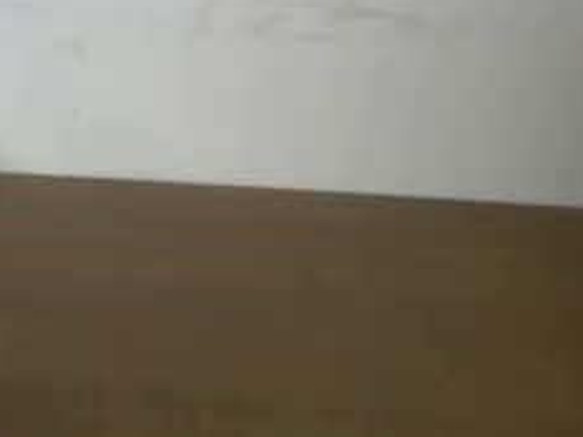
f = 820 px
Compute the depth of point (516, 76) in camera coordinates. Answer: 614 mm
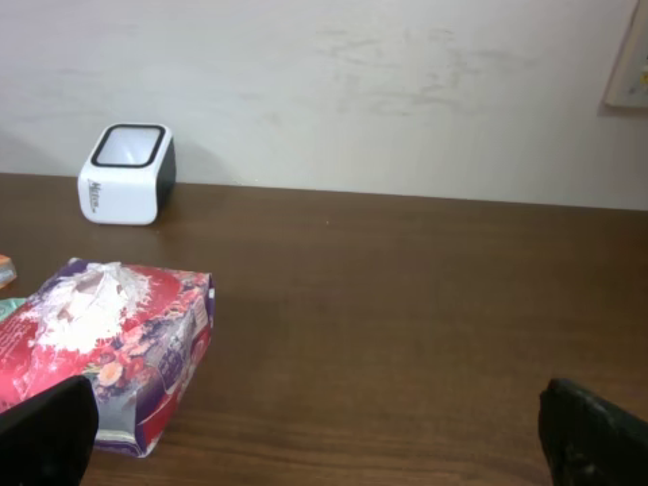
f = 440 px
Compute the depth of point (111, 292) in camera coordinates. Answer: 286 mm
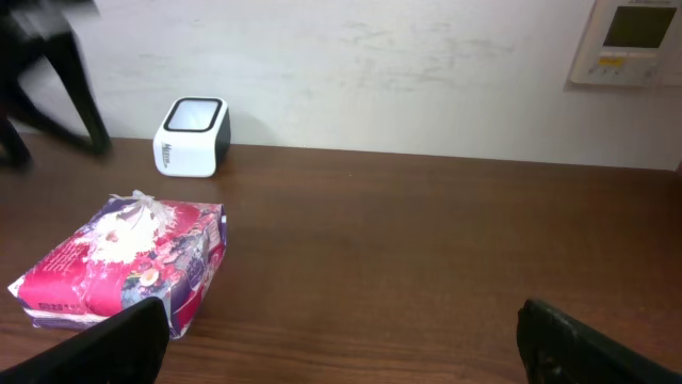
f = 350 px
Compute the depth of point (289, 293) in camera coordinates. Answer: 326 mm
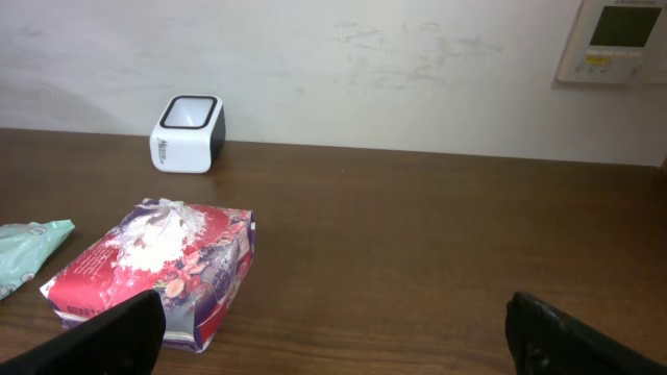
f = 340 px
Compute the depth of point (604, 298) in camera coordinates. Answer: 329 mm
